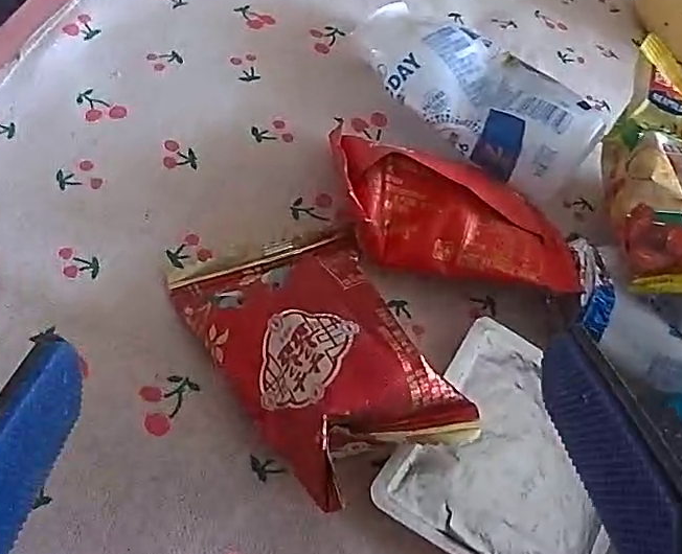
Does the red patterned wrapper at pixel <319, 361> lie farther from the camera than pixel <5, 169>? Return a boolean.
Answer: false
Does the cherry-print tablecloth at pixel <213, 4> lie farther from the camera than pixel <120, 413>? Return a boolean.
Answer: true
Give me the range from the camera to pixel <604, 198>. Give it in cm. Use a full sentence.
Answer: Pixel <604, 198> has a depth from the camera of 19.0 centimeters.
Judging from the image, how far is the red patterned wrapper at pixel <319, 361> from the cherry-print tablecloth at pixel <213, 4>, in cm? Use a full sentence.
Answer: The Euclidean distance from the red patterned wrapper at pixel <319, 361> to the cherry-print tablecloth at pixel <213, 4> measures 16.3 centimeters.
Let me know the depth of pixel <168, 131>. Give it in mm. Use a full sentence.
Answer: From where the picture was taken, pixel <168, 131> is about 193 millimeters away.
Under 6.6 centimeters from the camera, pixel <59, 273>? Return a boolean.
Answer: false
